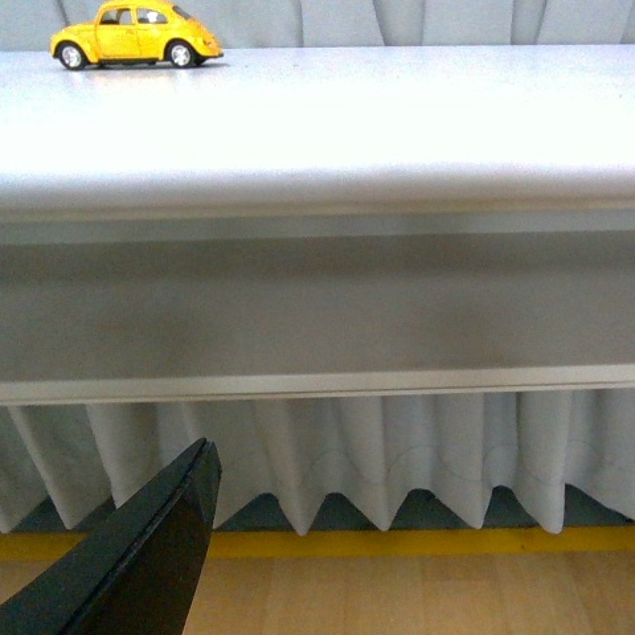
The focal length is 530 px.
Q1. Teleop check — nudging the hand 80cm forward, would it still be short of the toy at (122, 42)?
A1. Nope.

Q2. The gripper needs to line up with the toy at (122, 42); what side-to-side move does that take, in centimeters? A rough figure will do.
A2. 20 to the left

